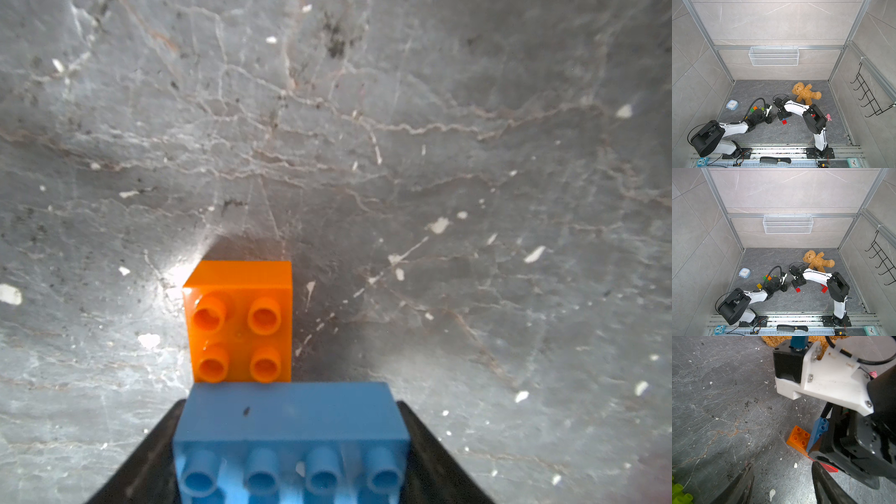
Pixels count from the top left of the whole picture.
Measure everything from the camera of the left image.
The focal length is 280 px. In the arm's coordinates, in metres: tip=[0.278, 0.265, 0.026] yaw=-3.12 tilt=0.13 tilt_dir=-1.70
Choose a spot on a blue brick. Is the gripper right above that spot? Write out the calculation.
Blue brick: pixel (289, 418)
Spot straight below the gripper: (296, 414)
Error right in the picture ≈ -0.003 m
Error up in the picture ≈ 0.016 m
Picture right, in the arm's axes = (cos(yaw), sin(yaw)) = (cos(-3.12), sin(-3.12)) = (-1.000, -0.022)
Picture up, in the arm's axes = (-sin(yaw), cos(yaw)) = (0.022, -1.000)
Move = error right × picture right + error up × picture up = -0.003 × (-1.000, -0.022) + 0.016 × (0.022, -1.000) = (0.003, -0.016) m
Goal = tip + move = (0.278, 0.265) + (0.003, -0.016) = (0.281, 0.249) m
Length of the move = √(0.003² + (-0.016)²) = 0.016 m
Lined up (within 0.02 m)? 0.016 < 0.02, so yes
